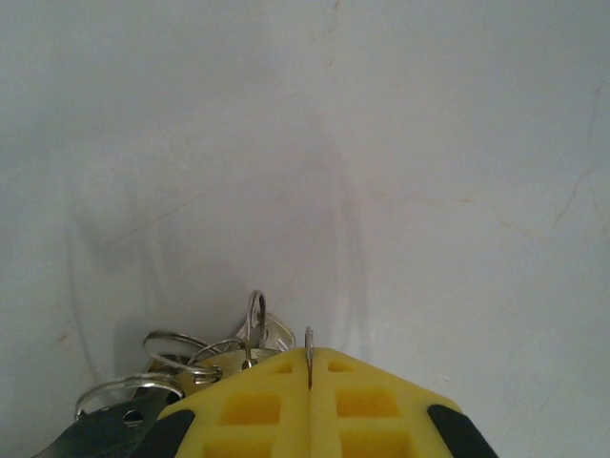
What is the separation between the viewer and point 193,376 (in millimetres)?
102

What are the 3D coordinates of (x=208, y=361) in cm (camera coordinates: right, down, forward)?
(-2.7, 3.7, 10.4)

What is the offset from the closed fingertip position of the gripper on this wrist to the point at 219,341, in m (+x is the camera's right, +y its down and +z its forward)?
(-0.027, -0.002, 0.016)

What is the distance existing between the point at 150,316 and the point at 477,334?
12.9cm

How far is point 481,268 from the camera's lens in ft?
0.523

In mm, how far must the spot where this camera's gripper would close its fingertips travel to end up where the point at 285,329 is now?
25

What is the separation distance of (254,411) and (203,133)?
0.077m

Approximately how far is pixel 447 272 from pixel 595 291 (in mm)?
107

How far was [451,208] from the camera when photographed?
0.153m

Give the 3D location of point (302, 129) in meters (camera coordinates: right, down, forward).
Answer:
(-0.001, -0.033, 0.125)

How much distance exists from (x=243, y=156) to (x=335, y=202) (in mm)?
35

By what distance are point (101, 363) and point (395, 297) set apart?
97mm

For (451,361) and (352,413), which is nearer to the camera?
(352,413)

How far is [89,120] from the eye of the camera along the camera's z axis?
0.321 ft

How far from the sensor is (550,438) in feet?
0.578

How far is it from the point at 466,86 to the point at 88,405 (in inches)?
6.92

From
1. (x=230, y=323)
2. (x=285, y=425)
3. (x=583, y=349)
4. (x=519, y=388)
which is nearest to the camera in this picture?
(x=285, y=425)

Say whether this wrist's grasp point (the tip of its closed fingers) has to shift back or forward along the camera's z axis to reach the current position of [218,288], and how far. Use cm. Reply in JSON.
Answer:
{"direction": "forward", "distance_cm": 1.8}

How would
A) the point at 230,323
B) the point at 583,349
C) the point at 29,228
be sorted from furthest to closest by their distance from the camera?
the point at 583,349, the point at 230,323, the point at 29,228

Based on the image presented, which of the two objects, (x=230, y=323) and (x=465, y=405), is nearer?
(x=230, y=323)

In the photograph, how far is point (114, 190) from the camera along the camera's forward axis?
0.100 metres

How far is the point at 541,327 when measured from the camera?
0.176m

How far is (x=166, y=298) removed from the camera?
0.105 meters

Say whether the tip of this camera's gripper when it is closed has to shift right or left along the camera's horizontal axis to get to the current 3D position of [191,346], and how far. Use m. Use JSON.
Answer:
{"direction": "left", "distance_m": 0.034}

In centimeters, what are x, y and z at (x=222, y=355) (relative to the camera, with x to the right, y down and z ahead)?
(-2.3, 3.6, 10.5)

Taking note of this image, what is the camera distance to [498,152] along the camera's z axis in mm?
167

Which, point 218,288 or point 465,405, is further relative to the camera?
point 465,405
